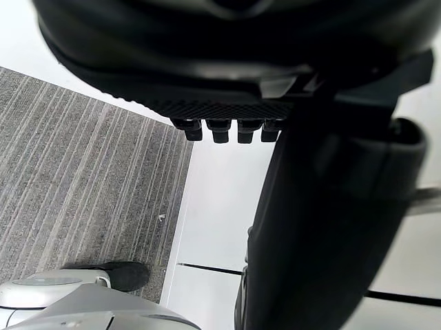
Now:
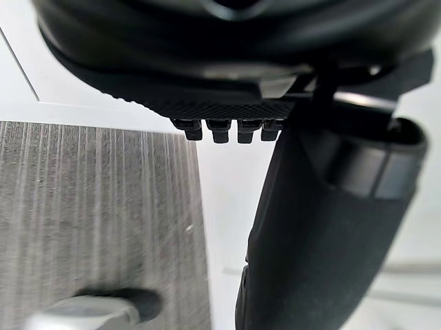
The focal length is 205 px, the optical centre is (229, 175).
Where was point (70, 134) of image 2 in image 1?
[80, 102]
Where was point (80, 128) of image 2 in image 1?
[91, 99]
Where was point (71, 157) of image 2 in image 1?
[72, 121]
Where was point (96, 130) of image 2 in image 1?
[105, 105]
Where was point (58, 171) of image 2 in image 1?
[56, 129]
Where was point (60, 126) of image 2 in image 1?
[74, 93]
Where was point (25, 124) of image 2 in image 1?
[45, 83]
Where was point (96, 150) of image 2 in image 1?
[98, 121]
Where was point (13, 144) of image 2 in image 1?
[27, 96]
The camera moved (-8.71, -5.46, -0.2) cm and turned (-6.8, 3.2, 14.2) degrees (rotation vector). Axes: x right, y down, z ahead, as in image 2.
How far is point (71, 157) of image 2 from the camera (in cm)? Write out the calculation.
Match in image 1: (72, 121)
Lens distortion: small
With the camera's turn undone = (72, 121) rotated by (6.8, -3.2, -14.2) degrees = (36, 137)
Parallax in x = 36 - 71 = -35 px
Pixels from centre = 36 - 229 = -193 px
Depth = (focal length × move right - pixels from centre × move ahead) / parallax = (205 × (-8.71) - (-193) × (-0.2)) / (-35) = (-1785.55 - 38.6) / (-35) = -1824.15 / (-35) = 52.1 cm
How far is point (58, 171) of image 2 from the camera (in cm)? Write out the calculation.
Match in image 1: (56, 129)
Lens distortion: small
With the camera's turn undone = (56, 129) rotated by (6.8, -3.2, -14.2) degrees = (22, 149)
Parallax in x = 22 - 58 = -36 px
Pixels from centre = 22 - 229 = -207 px
Depth = (focal length × move right - pixels from centre × move ahead) / parallax = (205 × (-8.71) - (-207) × (-0.2)) / (-36) = (-1785.55 - 41.4) / (-36) = -1826.95 / (-36) = 50.7 cm
